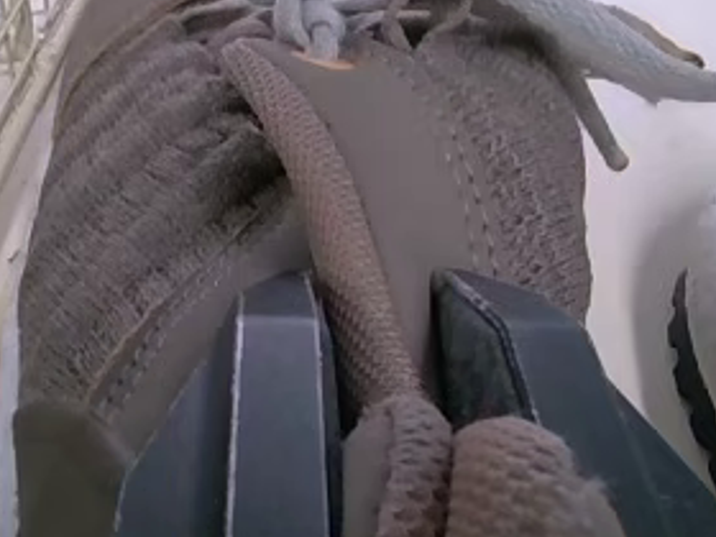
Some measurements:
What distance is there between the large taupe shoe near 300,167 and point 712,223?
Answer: Somewhere around 13.5 centimetres.
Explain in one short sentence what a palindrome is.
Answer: A palindrome is a word or phrase that reads the same forwards and backwards.
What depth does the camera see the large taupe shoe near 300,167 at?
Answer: Roughly 10.1 centimetres from the viewpoint.
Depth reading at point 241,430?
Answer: It's about 7.0 centimetres away.
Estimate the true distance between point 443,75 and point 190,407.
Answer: I get 7.1 centimetres.
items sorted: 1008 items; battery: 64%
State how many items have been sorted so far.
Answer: 1008 items
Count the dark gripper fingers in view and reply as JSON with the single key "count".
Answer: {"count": 2}
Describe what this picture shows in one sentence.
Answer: A close-up of a brownish-grey textile shoe with laces, with two dark gripper fingers in front of it and part of another item with a black ridged edge at the right.
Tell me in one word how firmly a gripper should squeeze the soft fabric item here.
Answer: Gently
